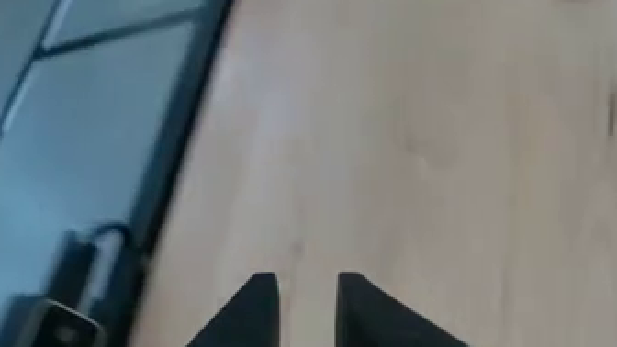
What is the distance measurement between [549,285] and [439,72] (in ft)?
0.423

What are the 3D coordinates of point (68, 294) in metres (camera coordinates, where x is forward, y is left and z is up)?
(0.294, 0.124, -0.062)

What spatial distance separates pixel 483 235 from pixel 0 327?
22.7 cm

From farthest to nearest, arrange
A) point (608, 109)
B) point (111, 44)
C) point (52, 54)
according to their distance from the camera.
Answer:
point (52, 54)
point (111, 44)
point (608, 109)

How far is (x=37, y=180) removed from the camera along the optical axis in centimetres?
155.3

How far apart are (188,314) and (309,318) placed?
0.070m

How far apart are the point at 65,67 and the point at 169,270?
1.691 metres

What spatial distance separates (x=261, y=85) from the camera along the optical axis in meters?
0.375

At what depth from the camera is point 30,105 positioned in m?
1.783

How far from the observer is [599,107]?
27.1 cm

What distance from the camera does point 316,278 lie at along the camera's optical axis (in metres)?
0.282

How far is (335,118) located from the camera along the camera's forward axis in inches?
13.11

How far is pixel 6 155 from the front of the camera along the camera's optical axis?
1683 millimetres

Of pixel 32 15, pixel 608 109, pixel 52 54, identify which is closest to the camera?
pixel 608 109

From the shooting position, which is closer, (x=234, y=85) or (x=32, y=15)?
(x=234, y=85)

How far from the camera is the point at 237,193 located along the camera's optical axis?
0.334m

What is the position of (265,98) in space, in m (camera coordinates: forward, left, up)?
(0.368, 0.027, 0.046)

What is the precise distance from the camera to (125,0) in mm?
1816

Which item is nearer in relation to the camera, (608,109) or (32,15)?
(608,109)

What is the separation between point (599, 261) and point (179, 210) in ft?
0.717

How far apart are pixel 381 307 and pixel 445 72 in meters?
0.248

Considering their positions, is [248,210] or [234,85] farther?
[234,85]

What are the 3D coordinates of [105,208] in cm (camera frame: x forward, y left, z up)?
(137.6, 48.4, -8.3)
